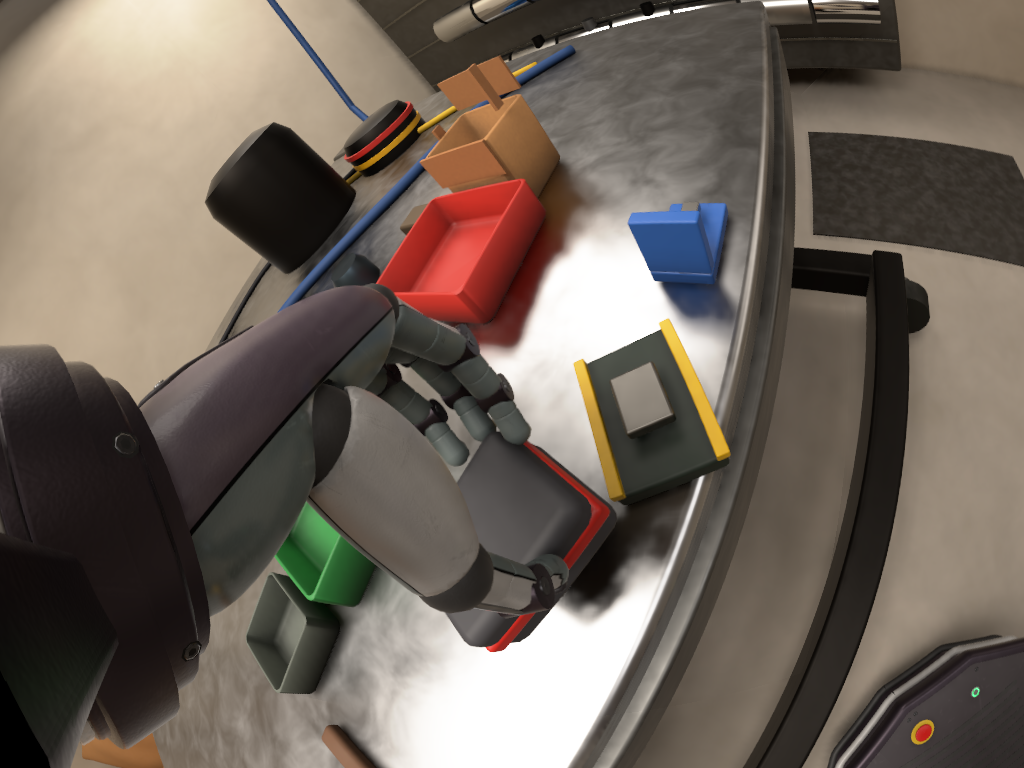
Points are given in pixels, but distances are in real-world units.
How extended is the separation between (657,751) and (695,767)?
107mm

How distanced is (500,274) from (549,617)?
28.9 centimetres

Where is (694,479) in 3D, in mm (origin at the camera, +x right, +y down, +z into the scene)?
(107, 56, 232)

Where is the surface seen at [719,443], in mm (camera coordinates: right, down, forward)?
(112, 32, 210)

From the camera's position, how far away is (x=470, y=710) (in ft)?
0.74

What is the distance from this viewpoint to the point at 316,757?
0.838ft

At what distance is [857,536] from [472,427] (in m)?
0.72

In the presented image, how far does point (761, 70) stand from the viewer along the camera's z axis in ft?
1.21

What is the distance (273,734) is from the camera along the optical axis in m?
0.29

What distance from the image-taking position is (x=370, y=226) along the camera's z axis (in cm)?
69.3

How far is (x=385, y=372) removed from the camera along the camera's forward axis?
18.5 cm

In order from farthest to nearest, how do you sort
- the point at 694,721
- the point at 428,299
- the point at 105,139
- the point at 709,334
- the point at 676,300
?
the point at 105,139 > the point at 694,721 > the point at 428,299 > the point at 676,300 > the point at 709,334

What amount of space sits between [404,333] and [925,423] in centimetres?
122.4

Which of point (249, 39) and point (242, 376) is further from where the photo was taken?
point (249, 39)

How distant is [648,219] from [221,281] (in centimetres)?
199.6

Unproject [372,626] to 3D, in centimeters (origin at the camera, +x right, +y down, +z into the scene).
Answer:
(-11.4, 19.8, 29.9)

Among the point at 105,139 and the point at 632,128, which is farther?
the point at 105,139

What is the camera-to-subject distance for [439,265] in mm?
484

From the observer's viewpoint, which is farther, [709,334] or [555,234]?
[555,234]

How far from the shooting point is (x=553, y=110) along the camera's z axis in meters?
0.56

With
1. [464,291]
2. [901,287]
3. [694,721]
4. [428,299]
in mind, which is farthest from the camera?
[694,721]

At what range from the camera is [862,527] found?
526 millimetres

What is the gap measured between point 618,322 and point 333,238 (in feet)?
2.27
